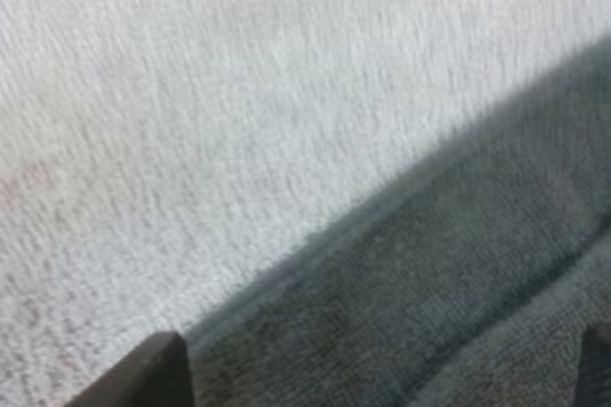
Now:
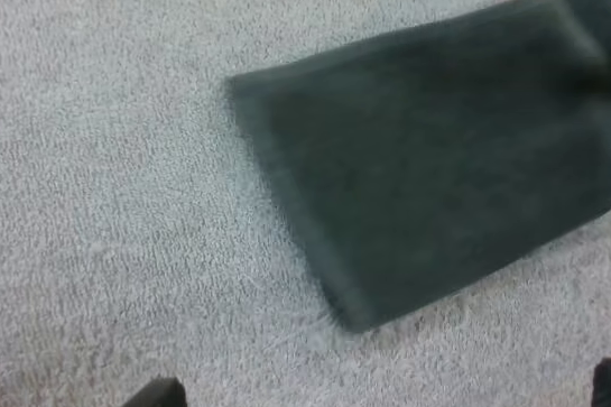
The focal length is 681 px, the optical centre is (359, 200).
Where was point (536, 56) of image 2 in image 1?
out of view
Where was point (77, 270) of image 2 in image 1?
out of view
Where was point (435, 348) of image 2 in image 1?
out of view
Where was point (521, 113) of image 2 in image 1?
out of view
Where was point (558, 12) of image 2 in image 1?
out of view
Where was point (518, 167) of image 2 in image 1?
out of view
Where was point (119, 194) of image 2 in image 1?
out of view
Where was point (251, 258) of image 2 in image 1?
out of view
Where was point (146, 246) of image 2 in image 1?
out of view
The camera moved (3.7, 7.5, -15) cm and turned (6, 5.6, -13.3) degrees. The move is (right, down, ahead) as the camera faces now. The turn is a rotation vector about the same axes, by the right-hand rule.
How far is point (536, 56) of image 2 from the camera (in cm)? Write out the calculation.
Same point in image 1: out of view, so can't triangulate
Depth by eye ~ 41.0 cm
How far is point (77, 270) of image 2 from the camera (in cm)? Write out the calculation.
Same point in image 1: out of view, so can't triangulate
Depth by eye ~ 29.2 cm
